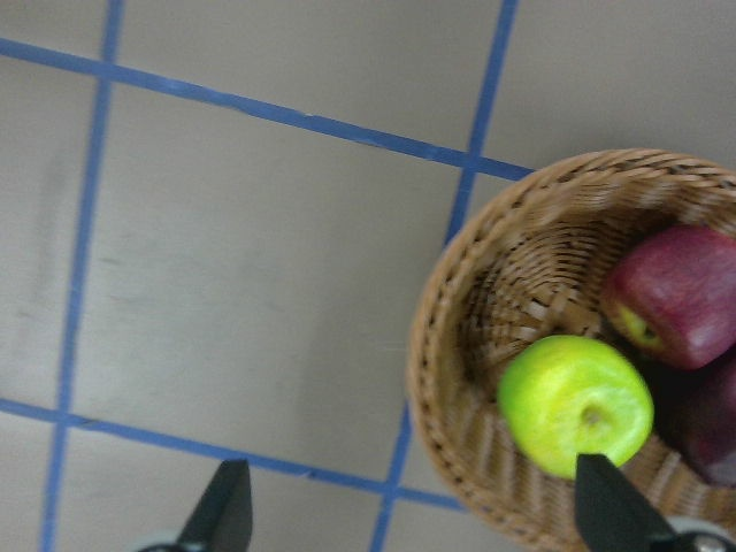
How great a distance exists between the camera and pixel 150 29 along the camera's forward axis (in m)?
0.353

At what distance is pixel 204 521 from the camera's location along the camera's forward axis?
114 millimetres

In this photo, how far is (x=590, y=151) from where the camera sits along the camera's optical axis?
36.7 centimetres

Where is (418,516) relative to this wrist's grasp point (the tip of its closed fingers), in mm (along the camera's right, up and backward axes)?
(25, -130, -255)

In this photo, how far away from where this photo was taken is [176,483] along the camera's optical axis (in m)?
0.411

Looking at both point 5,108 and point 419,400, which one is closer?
point 419,400

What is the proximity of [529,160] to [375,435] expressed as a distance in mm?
228

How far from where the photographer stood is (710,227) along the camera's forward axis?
0.340 metres

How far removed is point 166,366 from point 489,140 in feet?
0.926

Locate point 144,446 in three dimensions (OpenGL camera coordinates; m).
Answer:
(-0.172, -0.130, -0.405)

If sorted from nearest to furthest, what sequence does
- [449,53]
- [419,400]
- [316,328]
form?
[419,400], [449,53], [316,328]

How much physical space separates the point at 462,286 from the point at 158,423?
0.249 meters

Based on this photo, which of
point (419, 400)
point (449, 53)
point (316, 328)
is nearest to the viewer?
point (419, 400)

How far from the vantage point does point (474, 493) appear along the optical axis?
334 millimetres

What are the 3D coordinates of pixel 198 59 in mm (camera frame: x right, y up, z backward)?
(-115, 145, -357)

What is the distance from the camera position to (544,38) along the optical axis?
1.160 ft

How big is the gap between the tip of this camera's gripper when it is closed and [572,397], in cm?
18.5

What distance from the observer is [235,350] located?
392 millimetres

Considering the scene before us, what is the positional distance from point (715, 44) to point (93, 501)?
1.831 feet

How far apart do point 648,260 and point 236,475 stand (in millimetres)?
293

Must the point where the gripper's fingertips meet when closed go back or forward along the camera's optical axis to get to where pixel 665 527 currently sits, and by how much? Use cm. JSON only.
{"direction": "back", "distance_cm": 4.9}

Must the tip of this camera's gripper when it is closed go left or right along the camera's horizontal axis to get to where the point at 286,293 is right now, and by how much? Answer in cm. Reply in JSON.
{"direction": "left", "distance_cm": 7.2}

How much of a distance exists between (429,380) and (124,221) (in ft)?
0.779

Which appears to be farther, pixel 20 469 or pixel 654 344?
pixel 20 469

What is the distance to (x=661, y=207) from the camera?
0.348m

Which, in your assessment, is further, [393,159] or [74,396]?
[74,396]

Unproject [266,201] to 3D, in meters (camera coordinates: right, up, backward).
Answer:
(-0.073, 0.052, -0.373)
